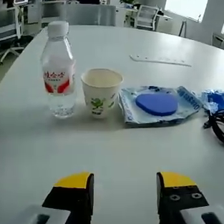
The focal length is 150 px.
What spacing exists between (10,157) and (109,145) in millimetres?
178

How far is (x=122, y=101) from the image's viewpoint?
1.029 ft

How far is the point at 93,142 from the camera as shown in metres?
0.256

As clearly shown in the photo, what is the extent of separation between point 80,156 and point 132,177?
0.287 feet

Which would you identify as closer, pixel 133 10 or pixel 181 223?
pixel 181 223

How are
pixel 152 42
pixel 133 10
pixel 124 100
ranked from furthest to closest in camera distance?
1. pixel 133 10
2. pixel 152 42
3. pixel 124 100

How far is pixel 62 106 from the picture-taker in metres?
0.266

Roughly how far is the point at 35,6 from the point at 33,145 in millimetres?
5316

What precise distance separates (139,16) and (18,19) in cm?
243.3

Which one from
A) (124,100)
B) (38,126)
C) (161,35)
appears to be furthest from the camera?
(161,35)

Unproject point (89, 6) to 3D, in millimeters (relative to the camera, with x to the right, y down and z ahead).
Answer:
(-187, -770, 903)

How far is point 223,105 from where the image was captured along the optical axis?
371 mm

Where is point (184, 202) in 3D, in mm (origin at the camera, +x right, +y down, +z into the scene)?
(39, 52, 66)

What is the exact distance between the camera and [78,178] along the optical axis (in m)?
0.099

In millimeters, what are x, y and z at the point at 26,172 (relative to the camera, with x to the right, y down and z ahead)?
(-134, 94, 195)

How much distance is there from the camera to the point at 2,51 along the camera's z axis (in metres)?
2.043

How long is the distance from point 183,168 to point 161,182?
6.75 inches

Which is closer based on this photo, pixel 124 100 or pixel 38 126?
pixel 38 126

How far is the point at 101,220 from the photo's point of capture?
162 mm

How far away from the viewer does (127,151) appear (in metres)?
0.249

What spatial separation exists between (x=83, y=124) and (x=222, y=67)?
0.874m

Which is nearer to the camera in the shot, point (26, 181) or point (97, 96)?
point (26, 181)

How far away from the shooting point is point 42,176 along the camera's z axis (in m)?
0.197
